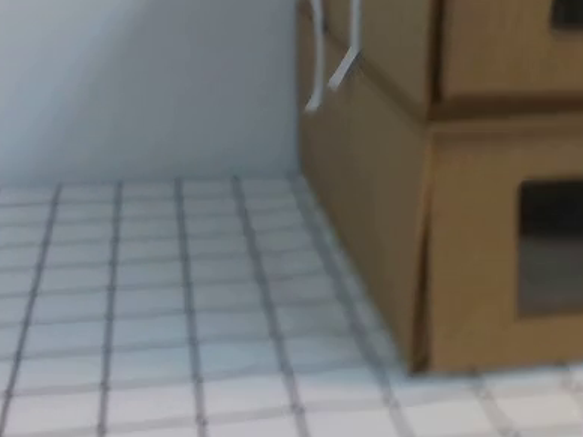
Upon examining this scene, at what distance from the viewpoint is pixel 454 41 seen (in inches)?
15.43

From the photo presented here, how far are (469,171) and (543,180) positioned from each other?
0.037 m

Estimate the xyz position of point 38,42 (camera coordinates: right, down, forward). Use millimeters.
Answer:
(-181, -125, 671)

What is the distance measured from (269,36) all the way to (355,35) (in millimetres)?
193

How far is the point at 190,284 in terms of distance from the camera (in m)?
0.555

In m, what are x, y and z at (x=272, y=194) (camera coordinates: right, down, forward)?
(-0.014, -0.018, 0.689)

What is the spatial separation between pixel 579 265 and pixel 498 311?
0.047 metres

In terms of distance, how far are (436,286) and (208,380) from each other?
124 millimetres

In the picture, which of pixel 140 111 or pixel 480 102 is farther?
pixel 140 111

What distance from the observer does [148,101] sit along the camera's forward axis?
70.0 cm

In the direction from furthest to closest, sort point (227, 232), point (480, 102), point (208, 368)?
1. point (227, 232)
2. point (208, 368)
3. point (480, 102)

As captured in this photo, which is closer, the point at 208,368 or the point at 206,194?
the point at 208,368

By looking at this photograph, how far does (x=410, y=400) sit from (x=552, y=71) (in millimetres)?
165

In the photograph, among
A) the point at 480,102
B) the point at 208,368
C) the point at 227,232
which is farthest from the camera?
the point at 227,232

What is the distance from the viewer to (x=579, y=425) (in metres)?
0.411

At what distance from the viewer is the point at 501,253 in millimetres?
434

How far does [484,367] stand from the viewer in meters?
0.457

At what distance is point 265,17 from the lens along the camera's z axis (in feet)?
2.261

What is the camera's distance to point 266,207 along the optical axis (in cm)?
66.5

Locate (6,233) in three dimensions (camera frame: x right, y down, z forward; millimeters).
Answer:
(-195, 11, 631)

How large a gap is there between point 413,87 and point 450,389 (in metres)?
0.147

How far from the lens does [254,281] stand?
1.823 feet
